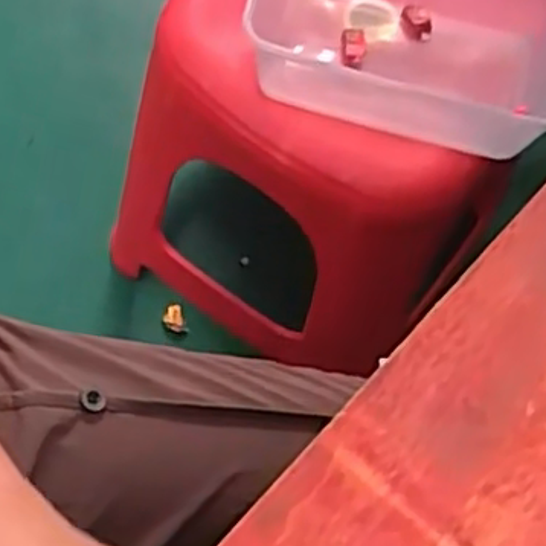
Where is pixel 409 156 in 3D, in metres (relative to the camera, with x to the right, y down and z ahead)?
(0.102, -0.086, 0.718)

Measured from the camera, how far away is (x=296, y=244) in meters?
1.03

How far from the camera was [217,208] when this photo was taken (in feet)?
3.49

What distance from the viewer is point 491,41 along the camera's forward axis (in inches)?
29.51

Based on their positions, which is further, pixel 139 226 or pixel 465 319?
pixel 139 226

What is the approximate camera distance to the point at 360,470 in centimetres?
30.0

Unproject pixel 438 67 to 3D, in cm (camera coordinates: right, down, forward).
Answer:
(12.9, -15.9, 75.9)

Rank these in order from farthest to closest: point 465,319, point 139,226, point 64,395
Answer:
point 139,226 > point 64,395 > point 465,319

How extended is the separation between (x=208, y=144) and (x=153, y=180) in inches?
4.50

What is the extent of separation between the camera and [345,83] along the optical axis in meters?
0.68

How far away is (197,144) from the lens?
777 millimetres

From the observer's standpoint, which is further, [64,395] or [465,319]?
[64,395]

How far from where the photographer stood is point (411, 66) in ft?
2.50

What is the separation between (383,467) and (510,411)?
49 mm

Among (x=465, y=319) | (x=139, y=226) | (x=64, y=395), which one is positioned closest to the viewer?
(x=465, y=319)

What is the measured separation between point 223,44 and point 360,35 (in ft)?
0.35

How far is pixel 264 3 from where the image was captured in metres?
0.77

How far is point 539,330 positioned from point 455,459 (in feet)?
0.19

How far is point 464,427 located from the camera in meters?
0.31

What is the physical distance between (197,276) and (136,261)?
8.4 cm

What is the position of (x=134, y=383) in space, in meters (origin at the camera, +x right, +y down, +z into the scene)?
(-0.070, 0.056, 0.449)

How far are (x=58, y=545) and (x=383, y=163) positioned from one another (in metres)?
0.54

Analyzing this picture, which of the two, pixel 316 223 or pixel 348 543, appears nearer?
pixel 348 543
